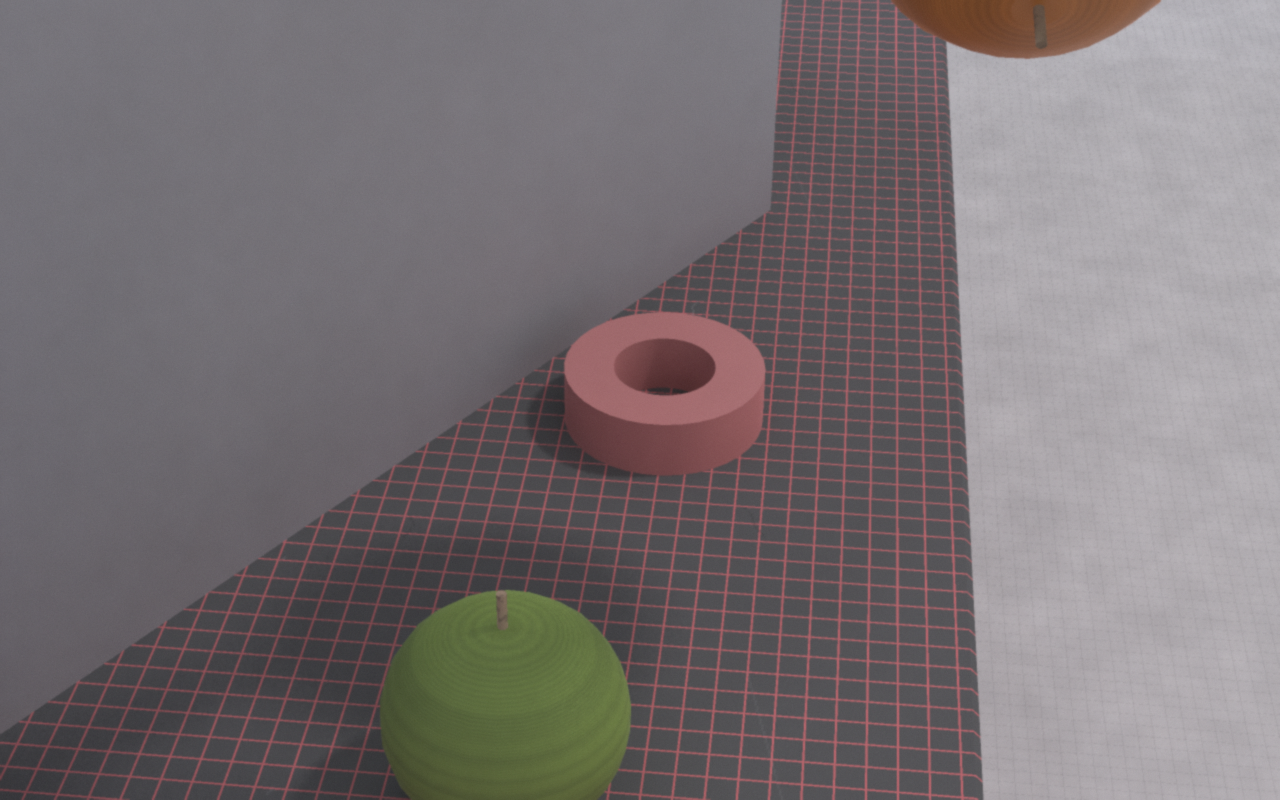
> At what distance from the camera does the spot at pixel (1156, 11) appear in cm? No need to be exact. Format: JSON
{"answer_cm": 252}
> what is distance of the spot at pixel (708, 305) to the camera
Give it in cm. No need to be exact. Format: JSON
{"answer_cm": 71}
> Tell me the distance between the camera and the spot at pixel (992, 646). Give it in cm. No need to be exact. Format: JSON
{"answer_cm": 156}
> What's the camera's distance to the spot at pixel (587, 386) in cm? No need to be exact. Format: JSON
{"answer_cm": 64}
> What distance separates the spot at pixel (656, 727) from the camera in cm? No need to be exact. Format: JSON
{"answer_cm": 54}
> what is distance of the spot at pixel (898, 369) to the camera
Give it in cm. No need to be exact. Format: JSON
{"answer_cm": 68}
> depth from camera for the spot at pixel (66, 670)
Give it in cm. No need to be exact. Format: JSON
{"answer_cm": 55}
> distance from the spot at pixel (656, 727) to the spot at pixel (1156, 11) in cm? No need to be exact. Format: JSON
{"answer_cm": 215}
